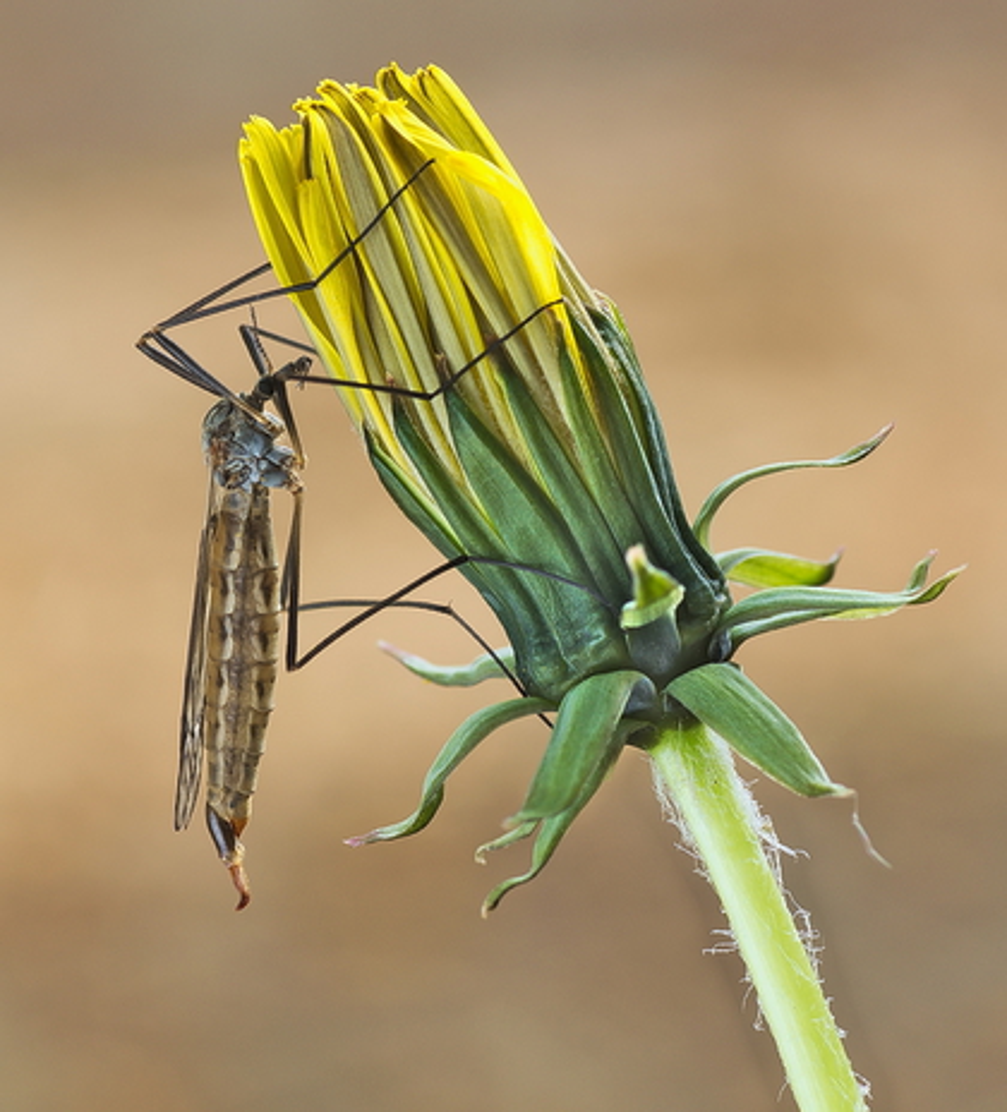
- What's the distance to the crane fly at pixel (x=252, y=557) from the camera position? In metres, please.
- 0.076 metres
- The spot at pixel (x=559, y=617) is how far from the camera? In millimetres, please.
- 57 millimetres
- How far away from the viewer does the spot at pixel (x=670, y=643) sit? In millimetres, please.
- 55 millimetres
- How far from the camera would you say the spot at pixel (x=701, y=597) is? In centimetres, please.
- 5.6 centimetres
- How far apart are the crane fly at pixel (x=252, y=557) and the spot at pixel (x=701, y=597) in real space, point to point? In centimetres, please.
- 2.5 centimetres
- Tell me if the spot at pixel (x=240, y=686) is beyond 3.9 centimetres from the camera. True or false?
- true
